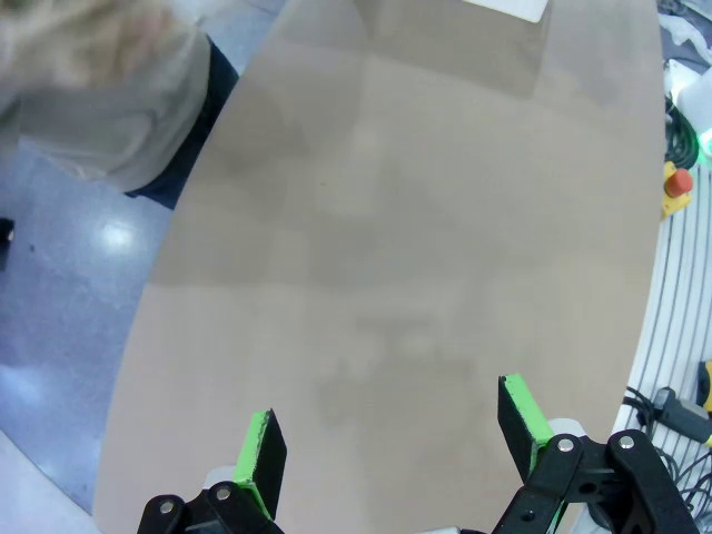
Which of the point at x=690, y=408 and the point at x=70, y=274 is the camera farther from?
the point at x=70, y=274
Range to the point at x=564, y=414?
397 millimeters
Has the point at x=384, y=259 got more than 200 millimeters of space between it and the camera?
yes
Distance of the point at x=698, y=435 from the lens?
437 millimeters
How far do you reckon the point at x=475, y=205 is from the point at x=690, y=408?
463 millimeters
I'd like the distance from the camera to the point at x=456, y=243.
437 millimeters
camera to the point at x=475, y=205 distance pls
440 millimeters
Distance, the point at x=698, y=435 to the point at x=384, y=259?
558 millimeters
